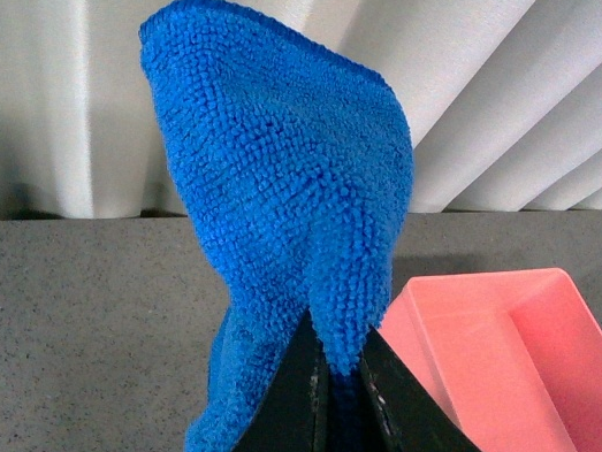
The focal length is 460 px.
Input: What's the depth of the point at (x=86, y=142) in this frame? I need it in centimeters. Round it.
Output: 40 cm
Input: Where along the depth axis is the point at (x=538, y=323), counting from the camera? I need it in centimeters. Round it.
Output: 61 cm
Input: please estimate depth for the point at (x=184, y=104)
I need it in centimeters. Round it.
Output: 11 cm
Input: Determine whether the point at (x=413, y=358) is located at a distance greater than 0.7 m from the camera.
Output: No
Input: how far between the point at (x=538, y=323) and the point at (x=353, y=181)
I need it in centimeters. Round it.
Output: 60 cm
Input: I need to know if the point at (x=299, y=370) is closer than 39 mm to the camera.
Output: No
